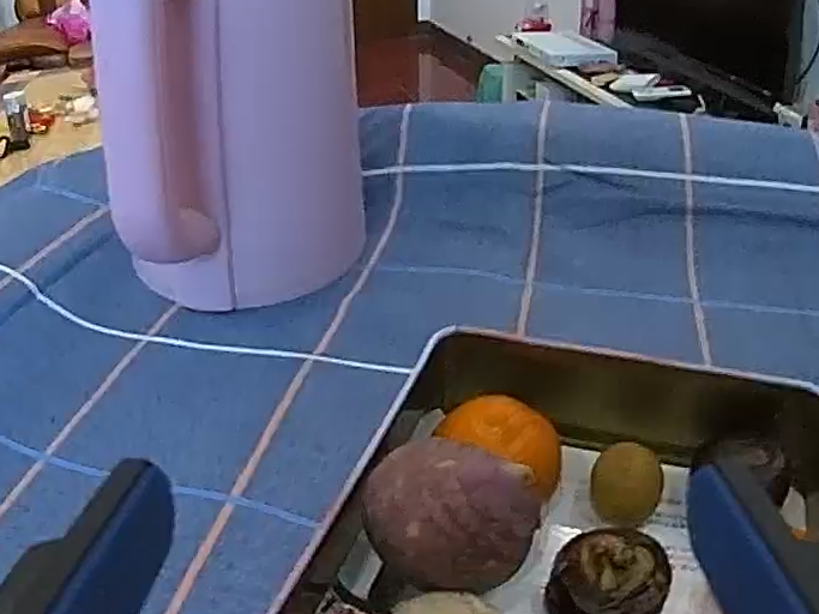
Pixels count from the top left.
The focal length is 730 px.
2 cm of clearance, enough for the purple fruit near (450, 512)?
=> no
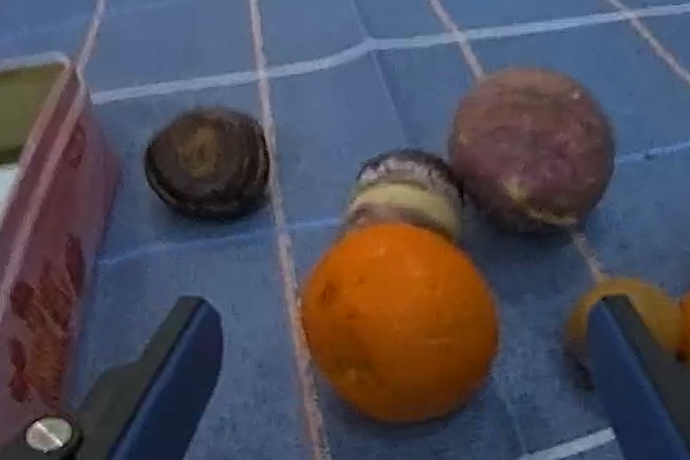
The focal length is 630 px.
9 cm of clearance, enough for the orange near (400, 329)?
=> yes
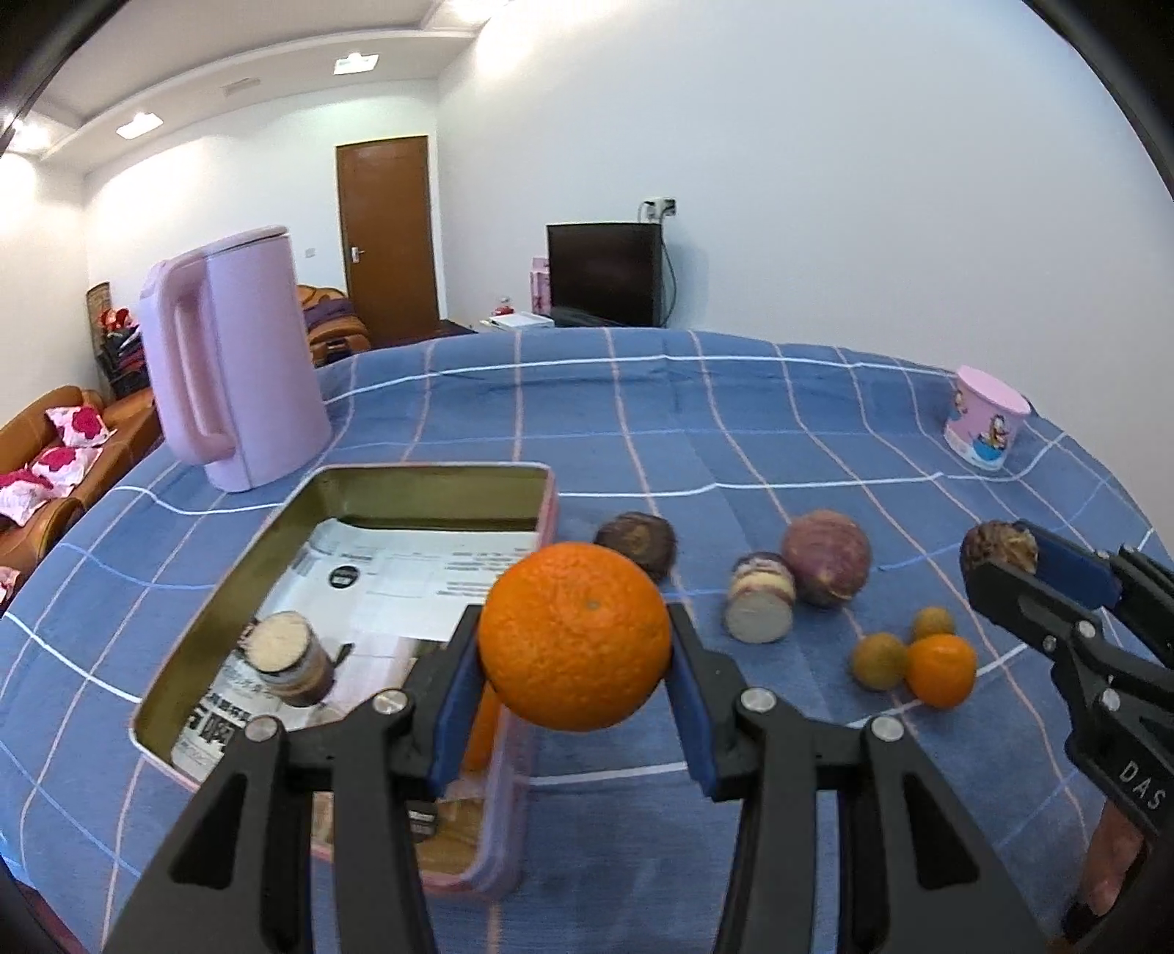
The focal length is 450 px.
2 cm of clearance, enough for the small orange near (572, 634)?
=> no
